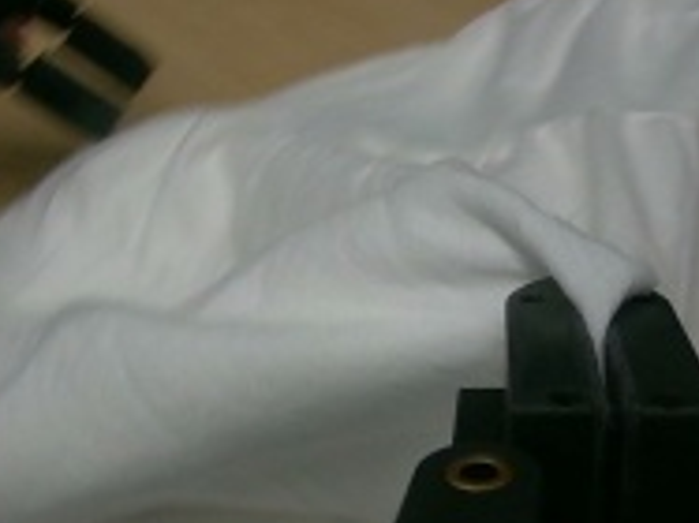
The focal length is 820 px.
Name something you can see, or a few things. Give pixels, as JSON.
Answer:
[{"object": "dress", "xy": [327, 293]}]

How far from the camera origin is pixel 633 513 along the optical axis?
0.076 m

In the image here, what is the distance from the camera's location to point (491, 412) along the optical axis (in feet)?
0.297

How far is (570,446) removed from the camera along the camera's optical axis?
77 mm

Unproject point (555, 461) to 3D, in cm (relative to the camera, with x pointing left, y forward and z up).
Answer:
(-2.0, 7.8, -2.0)

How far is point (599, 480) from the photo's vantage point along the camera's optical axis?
0.258 ft

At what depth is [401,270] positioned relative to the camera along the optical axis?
163mm

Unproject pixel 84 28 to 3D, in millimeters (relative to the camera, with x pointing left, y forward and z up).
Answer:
(126, 434, 114)

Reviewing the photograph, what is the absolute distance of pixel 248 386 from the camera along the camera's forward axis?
0.163 meters

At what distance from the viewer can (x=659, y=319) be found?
9.7 centimetres

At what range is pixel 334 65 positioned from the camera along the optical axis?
1.794ft
